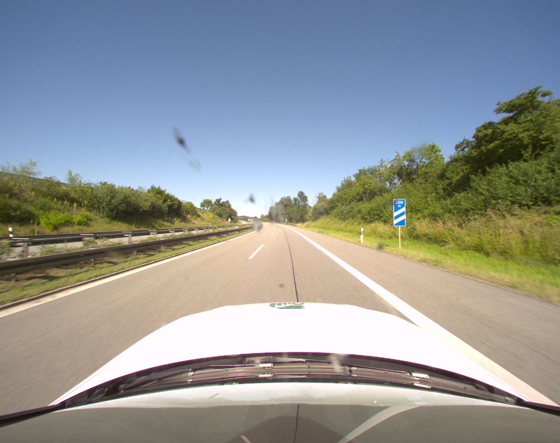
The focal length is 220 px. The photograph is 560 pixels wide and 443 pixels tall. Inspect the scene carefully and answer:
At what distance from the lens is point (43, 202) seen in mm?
23107

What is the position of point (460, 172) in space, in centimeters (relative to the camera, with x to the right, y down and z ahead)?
(1456, -388, 1702)

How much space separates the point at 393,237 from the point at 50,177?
37.5 metres

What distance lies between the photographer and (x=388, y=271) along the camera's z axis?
633 cm

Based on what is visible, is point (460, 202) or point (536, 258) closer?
point (536, 258)

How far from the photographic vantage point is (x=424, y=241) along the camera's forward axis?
12.8 meters

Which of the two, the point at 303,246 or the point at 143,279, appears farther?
the point at 303,246

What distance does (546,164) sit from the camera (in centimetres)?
943

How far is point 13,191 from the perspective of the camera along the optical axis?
21788 mm

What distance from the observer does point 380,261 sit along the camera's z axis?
785 cm

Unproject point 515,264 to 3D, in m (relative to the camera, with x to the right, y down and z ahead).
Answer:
(8.26, 1.48, 7.41)

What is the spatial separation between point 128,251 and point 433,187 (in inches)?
832

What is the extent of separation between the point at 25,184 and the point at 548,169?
41.6m

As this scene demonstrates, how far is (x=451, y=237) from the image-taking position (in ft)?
36.8

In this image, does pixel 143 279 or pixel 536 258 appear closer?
pixel 143 279

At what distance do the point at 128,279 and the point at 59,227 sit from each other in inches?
972

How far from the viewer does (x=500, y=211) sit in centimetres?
943

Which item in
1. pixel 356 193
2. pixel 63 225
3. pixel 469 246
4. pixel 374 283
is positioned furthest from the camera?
pixel 356 193

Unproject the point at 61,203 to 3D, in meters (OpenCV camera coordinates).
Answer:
(-26.00, -2.07, 26.22)

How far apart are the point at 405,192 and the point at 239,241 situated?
17708mm

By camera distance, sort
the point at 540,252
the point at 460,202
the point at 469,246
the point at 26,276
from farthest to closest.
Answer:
the point at 460,202, the point at 469,246, the point at 540,252, the point at 26,276

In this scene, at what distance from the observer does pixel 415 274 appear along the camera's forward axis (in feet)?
19.2

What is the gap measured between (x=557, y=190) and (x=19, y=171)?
1636 inches
